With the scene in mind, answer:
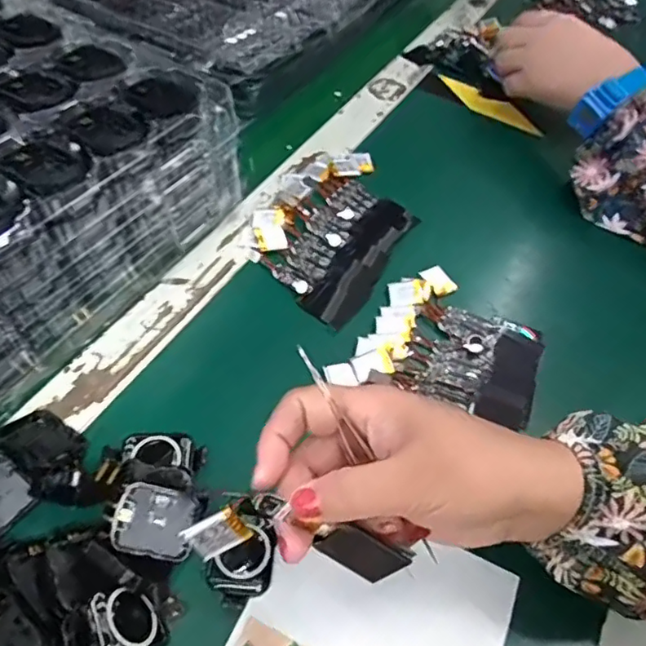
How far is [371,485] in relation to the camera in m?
0.229

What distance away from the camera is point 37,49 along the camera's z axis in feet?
1.297

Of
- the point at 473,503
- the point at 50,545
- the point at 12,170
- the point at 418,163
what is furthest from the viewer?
the point at 418,163

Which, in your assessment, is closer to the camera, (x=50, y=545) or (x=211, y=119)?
(x=50, y=545)

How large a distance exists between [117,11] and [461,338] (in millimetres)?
462

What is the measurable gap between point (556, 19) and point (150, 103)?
0.372 m

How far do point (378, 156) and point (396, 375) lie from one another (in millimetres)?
365

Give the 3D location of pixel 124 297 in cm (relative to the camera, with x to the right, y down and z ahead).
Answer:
(-13.5, -1.8, 39.1)

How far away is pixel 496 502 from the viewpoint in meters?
0.235

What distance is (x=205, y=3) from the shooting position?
22.63 inches

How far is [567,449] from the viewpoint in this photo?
0.255 metres

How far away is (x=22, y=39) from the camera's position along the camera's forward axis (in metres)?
0.399

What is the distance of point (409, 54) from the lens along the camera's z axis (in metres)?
0.658

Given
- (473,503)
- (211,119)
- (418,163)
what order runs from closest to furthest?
(473,503) < (211,119) < (418,163)

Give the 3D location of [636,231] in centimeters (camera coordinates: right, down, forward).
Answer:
(25.9, -7.6, 47.2)

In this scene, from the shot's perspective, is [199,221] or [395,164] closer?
[199,221]

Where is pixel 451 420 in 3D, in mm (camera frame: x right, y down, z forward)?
(55, 42, 247)

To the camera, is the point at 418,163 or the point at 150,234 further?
the point at 418,163

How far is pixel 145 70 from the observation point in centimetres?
38.6

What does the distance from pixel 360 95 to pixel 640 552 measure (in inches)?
18.82

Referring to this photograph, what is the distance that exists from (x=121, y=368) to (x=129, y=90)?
179mm

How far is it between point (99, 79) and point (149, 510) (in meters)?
0.273

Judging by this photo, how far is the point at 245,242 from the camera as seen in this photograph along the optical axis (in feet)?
1.437
